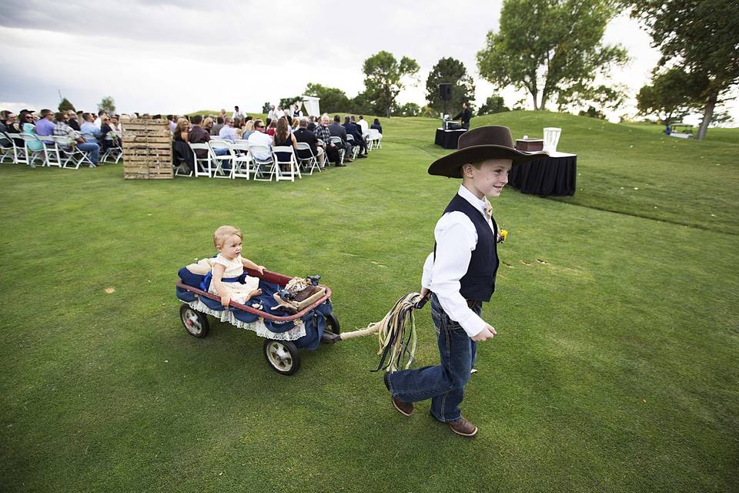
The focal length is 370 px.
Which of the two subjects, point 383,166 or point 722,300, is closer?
point 722,300

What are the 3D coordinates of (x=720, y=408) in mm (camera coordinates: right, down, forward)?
(2650, 1225, 2799)

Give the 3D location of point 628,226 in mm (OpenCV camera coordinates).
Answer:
(4924, -388, 7039)

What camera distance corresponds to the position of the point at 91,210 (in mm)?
7086

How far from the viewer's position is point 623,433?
2555mm

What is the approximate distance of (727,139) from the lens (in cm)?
2264

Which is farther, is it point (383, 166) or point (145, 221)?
point (383, 166)

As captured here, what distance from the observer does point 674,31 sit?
59.0 feet

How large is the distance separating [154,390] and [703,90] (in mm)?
27660

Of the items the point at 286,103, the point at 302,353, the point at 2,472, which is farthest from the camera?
the point at 286,103

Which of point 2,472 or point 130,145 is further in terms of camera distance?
point 130,145

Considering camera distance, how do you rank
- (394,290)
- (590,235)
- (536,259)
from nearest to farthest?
(394,290) → (536,259) → (590,235)

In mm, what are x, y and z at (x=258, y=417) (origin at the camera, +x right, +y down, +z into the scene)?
(-776, 1194, 2582)

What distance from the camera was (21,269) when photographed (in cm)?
462

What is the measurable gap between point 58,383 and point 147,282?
1.69m

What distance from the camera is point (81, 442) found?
2.38 meters

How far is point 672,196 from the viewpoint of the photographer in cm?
877

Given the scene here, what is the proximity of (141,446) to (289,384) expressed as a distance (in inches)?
39.6

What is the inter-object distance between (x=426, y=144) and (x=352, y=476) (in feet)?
62.9

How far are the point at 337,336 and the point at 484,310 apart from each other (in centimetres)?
176

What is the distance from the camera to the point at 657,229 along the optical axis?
6.88 metres

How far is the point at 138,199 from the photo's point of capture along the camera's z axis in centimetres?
796

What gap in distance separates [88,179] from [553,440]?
11.9 meters
